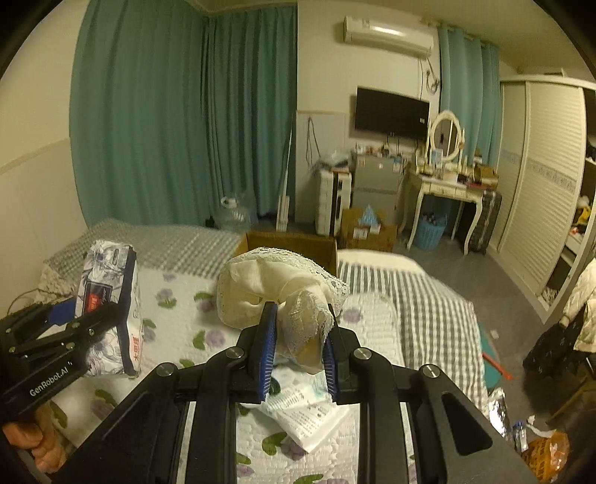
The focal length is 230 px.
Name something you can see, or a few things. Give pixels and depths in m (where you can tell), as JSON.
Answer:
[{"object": "bed", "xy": [376, 308], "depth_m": 0.489}, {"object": "cream lace cloth", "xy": [275, 293]}, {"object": "green curtain", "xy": [179, 111], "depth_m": 1.469}, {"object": "cardboard box", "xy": [294, 246]}, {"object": "white printed pack", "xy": [309, 413], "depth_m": 0.270}]

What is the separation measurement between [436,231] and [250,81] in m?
2.297

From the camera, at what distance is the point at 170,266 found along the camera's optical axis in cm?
58.7

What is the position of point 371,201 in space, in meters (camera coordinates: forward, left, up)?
(1.887, -0.635, 0.414)

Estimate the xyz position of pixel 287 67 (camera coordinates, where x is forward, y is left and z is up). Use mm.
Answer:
(1705, 99, 1758)

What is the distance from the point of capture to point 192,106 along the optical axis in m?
1.647

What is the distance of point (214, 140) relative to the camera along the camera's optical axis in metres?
2.049

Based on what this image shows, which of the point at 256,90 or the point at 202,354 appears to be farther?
the point at 256,90

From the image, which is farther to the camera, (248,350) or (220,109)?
(220,109)

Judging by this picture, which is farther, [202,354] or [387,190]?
[387,190]

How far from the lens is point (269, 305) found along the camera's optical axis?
11.3 centimetres

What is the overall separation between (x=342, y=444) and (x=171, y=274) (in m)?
0.566

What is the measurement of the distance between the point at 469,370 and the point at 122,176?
1.735m

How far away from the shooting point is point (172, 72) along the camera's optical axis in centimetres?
119.9

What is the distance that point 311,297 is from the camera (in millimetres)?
105

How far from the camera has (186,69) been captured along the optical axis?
4.456ft

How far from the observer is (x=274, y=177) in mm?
2287

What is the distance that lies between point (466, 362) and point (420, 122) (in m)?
2.165
